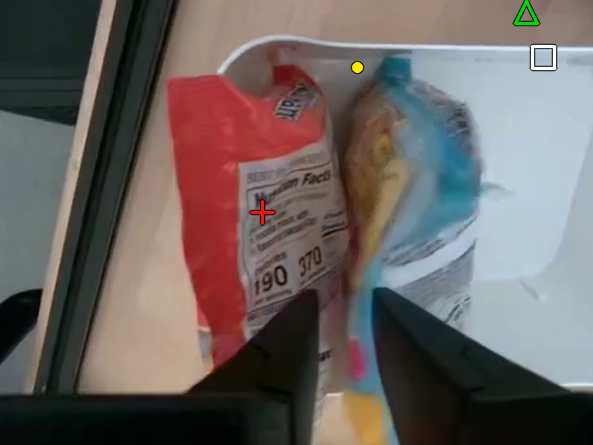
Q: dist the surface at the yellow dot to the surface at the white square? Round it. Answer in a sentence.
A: I'd say 0.09m.
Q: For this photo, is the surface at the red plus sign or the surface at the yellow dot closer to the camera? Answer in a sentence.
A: The surface at the red plus sign is nearer the lens.
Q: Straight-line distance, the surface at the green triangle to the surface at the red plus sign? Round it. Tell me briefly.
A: About 0.19m, straight-line.
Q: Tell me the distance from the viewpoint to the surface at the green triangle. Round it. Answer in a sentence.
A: It's about 0.20m away.
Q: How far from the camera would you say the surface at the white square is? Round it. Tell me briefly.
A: About 0.20m from the camera.
